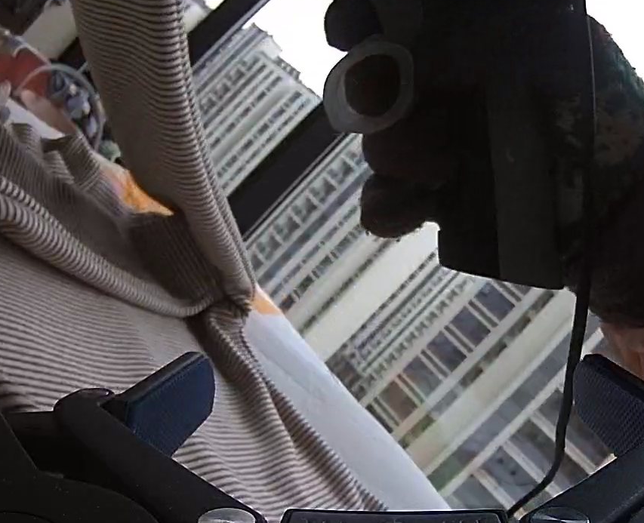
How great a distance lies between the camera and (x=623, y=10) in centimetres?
126.9

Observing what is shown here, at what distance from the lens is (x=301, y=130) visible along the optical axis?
4.403 feet

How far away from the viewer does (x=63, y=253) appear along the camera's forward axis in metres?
0.26

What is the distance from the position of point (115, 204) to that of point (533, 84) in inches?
13.11

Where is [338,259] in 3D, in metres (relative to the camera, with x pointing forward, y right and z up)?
(1.387, 0.040, 0.004)

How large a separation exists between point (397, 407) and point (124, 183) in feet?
3.70

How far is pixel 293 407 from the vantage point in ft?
1.25

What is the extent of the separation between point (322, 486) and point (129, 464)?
0.27 meters

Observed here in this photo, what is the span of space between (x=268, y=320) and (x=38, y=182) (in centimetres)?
26.2

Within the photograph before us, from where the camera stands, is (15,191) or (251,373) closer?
(15,191)

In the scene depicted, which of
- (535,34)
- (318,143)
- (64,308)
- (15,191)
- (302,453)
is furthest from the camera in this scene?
(318,143)

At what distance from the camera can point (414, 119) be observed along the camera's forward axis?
0.18 metres

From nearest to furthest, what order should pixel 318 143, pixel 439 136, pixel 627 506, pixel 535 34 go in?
pixel 627 506 < pixel 535 34 < pixel 439 136 < pixel 318 143

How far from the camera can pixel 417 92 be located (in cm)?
17.4

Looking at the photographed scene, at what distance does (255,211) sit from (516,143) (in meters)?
1.23

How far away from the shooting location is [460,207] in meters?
0.18

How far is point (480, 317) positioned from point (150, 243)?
1208 millimetres

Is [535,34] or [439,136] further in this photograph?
[439,136]

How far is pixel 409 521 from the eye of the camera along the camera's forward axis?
2.34 inches

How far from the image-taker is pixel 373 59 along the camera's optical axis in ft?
0.57

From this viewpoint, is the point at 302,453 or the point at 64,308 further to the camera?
the point at 302,453

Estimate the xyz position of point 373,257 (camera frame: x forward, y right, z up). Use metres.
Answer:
(1.393, 0.126, 0.009)

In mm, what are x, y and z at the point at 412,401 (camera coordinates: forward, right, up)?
(1453, 233, -372)
